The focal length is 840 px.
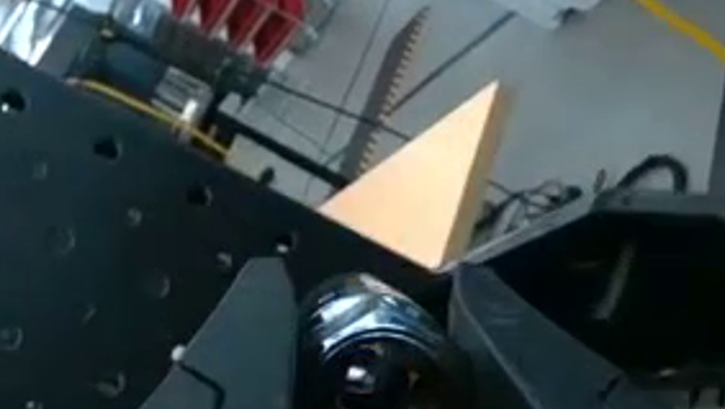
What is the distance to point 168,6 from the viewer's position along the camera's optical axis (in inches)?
174.87

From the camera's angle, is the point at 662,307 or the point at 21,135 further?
the point at 21,135

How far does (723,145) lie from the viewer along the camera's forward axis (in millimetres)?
1945

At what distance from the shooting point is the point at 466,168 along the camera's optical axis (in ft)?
3.184

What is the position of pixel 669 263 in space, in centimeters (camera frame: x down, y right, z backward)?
(1.0, 5.3, -14.7)

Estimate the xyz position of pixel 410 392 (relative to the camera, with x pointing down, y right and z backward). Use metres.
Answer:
(0.020, 0.005, -0.089)

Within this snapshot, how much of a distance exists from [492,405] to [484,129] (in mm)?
918

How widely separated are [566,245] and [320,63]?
4558mm

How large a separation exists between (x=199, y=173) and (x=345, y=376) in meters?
0.141

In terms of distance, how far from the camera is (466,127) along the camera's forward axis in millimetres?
1040

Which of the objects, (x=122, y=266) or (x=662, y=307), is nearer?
(x=662, y=307)

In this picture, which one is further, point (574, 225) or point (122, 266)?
point (122, 266)

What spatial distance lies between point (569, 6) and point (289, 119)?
4.874 feet

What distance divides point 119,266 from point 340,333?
0.435ft

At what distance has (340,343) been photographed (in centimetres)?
8.4

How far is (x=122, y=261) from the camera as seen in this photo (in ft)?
0.670

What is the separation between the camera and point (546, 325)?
8.7cm

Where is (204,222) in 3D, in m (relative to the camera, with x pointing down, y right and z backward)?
(0.005, -0.041, -0.215)

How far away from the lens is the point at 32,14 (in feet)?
12.010

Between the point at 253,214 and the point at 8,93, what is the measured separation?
0.069 m

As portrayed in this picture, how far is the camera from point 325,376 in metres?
0.073
